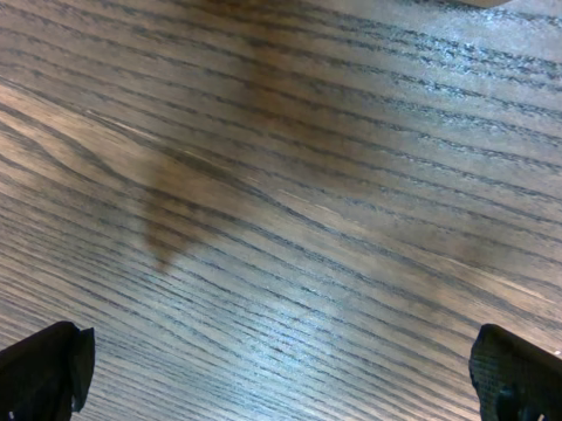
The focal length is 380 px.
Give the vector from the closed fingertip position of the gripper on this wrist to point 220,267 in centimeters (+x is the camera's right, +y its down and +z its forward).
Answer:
(-1.5, -1.6, 2.2)

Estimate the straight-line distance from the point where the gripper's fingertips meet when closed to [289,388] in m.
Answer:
0.046

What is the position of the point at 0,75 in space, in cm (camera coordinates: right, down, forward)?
(-7.9, -3.8, 10.3)

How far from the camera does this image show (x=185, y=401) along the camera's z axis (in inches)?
5.42

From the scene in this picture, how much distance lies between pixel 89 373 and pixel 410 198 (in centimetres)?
9.6

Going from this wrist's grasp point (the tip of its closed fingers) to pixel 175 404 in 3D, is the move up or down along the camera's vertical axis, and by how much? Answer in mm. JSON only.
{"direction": "down", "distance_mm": 38}

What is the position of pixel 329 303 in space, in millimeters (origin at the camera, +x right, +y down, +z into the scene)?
(15, 29, 119)

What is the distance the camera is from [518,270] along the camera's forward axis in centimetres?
11.0

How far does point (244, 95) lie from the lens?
10.0cm

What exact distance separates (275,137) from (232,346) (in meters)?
0.072

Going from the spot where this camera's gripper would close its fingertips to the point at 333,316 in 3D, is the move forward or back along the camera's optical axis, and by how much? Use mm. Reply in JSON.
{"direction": "forward", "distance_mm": 25}

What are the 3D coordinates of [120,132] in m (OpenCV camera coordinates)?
(-0.046, -0.022, 0.106)

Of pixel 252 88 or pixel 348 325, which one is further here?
pixel 348 325

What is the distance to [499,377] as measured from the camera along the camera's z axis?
0.274ft

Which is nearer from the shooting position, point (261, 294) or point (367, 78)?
point (367, 78)

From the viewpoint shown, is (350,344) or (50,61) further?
(350,344)

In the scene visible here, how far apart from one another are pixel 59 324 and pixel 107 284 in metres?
0.039

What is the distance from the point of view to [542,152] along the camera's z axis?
0.323 ft

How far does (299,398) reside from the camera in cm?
13.3

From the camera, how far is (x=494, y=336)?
0.086 meters

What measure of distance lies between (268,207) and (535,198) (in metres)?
0.072

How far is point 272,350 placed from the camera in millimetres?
126

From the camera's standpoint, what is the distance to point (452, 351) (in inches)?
4.76

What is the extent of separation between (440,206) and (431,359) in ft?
0.170
